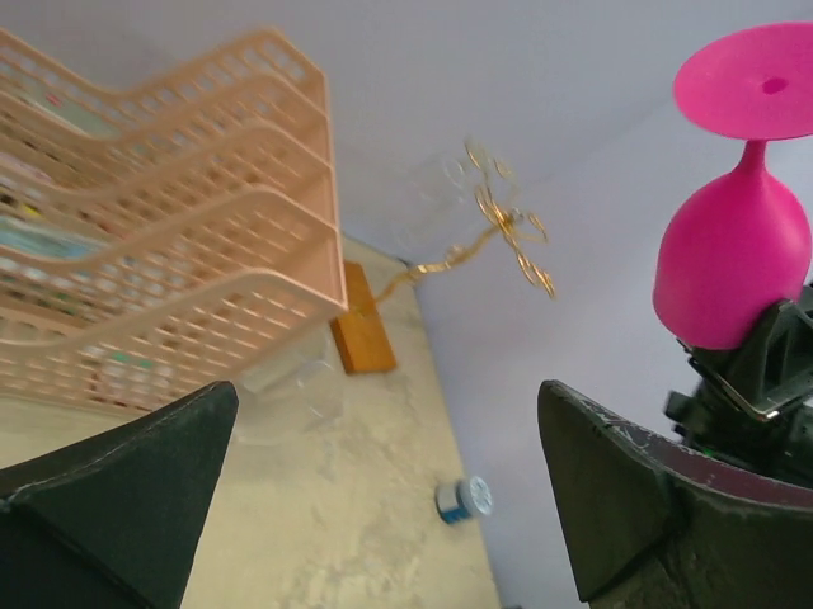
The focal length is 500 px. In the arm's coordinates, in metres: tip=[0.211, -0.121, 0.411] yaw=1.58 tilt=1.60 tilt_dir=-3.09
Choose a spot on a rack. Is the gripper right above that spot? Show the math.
Rack: at (142, 339)
Going straight down, the gripper lands: left of the image
Gap right in the image ≈ -0.007 m, after correcting for the viewing angle (in raw pixels, the point is right of the landing spot)
Gap up in the image ≈ 0.164 m
Image right, in the arm's axes = (cos(yaw), sin(yaw)) = (cos(1.58), sin(1.58)) = (-0.009, 1.000)
Image up, in the arm's axes = (-sin(yaw), cos(yaw)) = (-1.000, -0.009)
Move = gap right · image right + gap up · image up = -0.007 · (-0.009, 1.000) + 0.164 · (-1.000, -0.009) = (-0.164, -0.008) m
New position = tip + move = (0.211, -0.121) + (-0.164, -0.008) = (0.047, -0.129) m
Length of the move = √((-0.164)² + (-0.008)²) = 0.164 m
Lined up (within 0.02 m)? 0.164 ≥ 0.02, so no
